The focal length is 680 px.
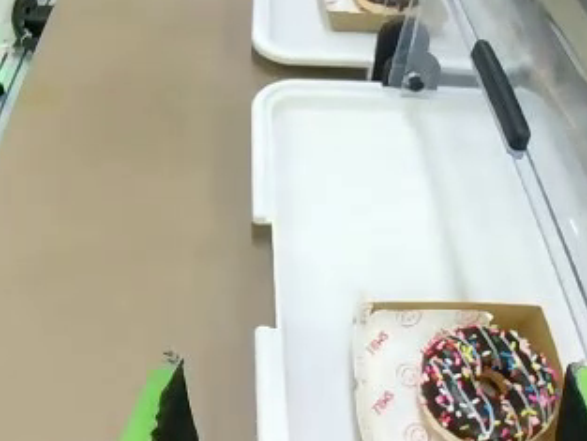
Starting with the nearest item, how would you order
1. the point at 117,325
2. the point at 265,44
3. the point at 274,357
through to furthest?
the point at 274,357 < the point at 117,325 < the point at 265,44

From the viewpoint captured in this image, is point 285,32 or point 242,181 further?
point 285,32

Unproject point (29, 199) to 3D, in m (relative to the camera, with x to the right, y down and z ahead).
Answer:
(-0.230, -0.016, 0.559)

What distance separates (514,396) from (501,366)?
0.086 ft

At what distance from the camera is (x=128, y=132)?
0.622 m

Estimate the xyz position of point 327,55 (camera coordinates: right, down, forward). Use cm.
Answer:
(3.4, -16.8, 67.7)

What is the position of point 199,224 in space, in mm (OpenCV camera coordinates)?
(-77, 3, 553)

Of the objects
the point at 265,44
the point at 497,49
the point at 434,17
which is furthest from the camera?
the point at 265,44

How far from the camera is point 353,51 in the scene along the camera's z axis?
710 millimetres

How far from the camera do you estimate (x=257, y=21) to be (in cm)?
71.2

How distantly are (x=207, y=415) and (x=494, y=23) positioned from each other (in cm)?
32.9

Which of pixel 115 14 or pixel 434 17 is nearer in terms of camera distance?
pixel 434 17

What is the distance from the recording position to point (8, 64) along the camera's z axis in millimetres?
915

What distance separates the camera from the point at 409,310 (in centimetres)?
46.7

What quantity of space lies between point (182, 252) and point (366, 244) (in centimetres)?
14.7

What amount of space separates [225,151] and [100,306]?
0.633 ft

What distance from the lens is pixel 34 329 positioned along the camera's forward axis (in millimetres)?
477

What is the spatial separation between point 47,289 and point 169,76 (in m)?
0.278

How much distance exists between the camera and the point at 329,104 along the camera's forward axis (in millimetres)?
641

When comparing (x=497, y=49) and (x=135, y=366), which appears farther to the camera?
(x=135, y=366)

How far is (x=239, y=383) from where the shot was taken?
18.09 inches

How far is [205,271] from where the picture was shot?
521mm

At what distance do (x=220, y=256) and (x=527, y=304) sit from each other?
238mm
